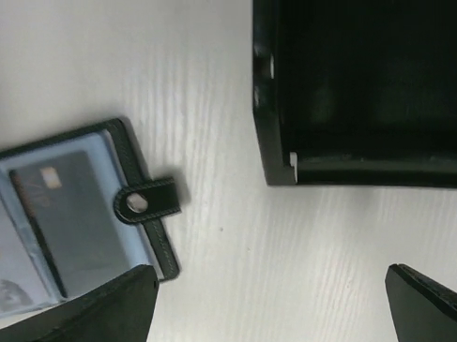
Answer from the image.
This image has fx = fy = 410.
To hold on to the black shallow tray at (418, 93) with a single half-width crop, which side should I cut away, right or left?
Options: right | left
left
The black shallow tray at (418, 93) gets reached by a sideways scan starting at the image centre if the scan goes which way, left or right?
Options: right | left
right
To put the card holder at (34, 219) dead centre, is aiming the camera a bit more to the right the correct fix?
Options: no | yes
no
